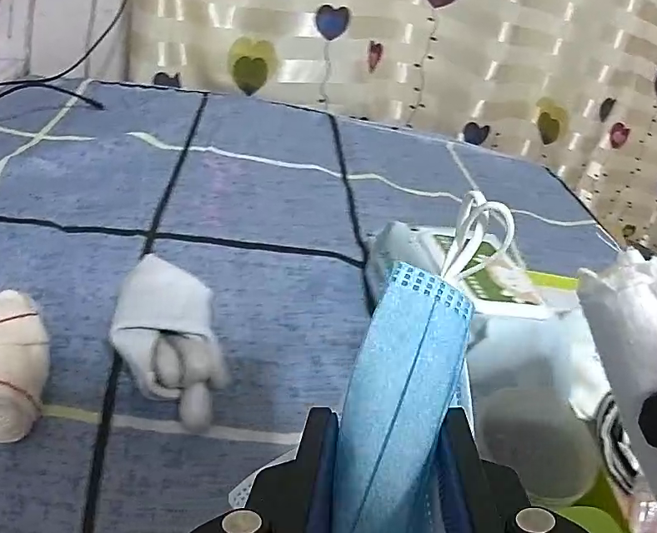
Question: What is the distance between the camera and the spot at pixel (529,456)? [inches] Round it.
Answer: 9 inches

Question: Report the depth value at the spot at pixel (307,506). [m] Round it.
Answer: 0.08 metres

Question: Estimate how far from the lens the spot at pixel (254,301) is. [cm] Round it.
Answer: 34 centimetres

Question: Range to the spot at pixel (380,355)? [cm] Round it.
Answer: 11 centimetres

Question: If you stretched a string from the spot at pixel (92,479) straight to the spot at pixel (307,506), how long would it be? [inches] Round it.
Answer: 7 inches

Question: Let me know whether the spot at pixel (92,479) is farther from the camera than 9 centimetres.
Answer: yes

